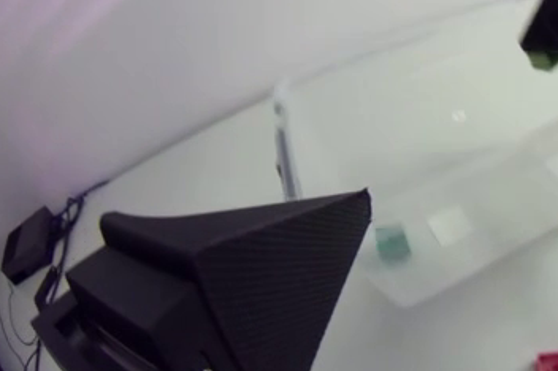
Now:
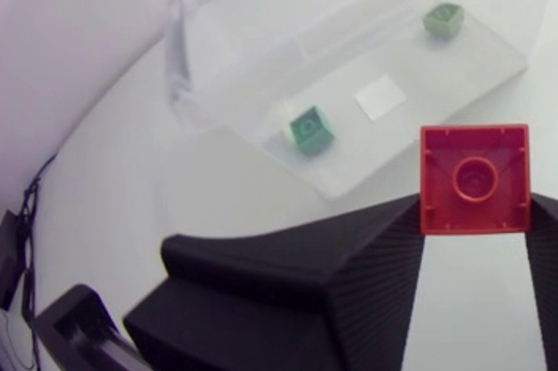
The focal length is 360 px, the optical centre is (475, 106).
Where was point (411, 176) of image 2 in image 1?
[473, 303]
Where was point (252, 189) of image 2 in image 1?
hidden
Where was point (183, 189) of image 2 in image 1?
hidden
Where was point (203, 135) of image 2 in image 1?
hidden
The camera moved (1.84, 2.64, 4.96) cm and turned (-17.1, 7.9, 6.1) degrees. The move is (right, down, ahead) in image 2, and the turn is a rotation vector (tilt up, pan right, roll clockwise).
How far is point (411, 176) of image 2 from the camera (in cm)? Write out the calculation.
In image 1: (473, 303)
Lens distortion: too large to triangulate
Depth: about 28.8 cm
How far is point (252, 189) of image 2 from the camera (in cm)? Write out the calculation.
In image 1: hidden, so can't triangulate
Depth: about 28.1 cm
